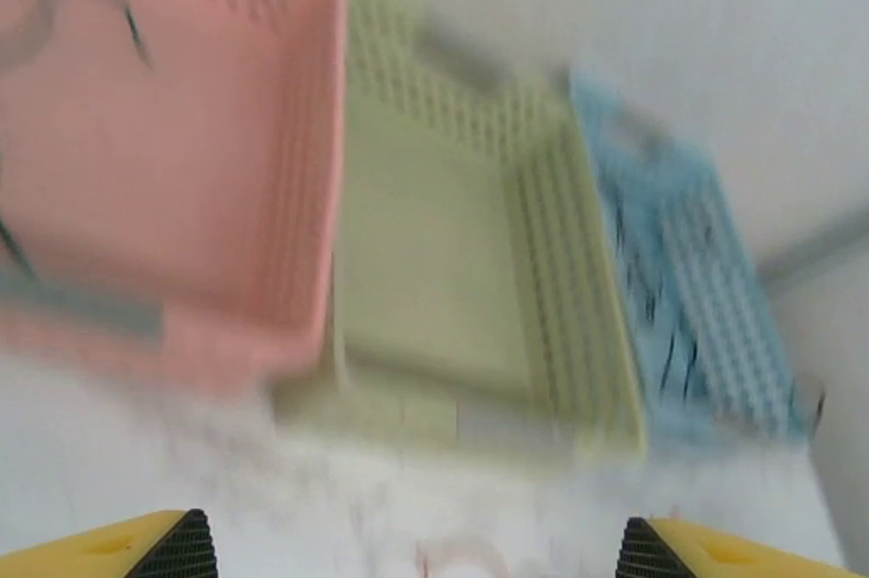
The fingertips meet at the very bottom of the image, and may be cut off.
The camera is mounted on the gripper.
[request] How far apart sideways are the gripper tips and the pink basket at (168,193), and in what direction?
A) right by 14.0 centimeters B) left by 14.0 centimeters
[reply] B
[request] How far left or right of the fingertips is the green basket at (475,337)?
A) left by 3.7 centimeters B) right by 3.7 centimeters
[reply] B
[request] Question for the scene: gripper goes 10 centimeters ahead in its facing direction — is the pink basket at (168,193) still beyond it?
A) No B) Yes
[reply] B
[request] Give the along-axis distance from the fingertip plane to the green basket at (475,337).
A) 72.5 centimeters B) 7.3 centimeters C) 15.6 centimeters D) 33.7 centimeters
[reply] D
